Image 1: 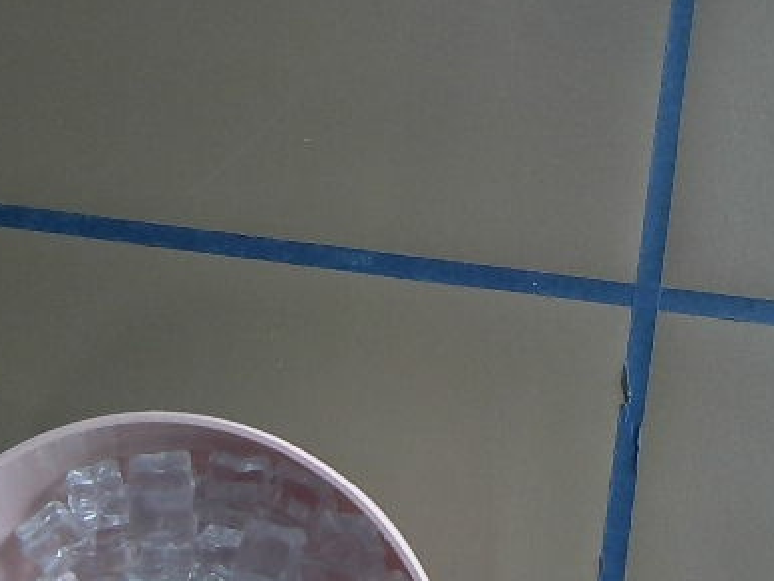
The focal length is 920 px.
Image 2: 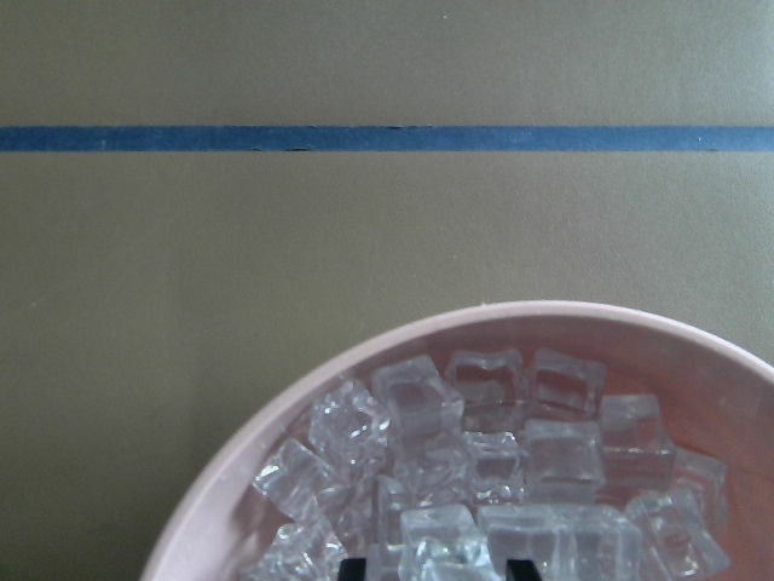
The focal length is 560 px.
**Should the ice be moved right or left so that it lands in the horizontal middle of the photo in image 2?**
left

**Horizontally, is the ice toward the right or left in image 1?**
left

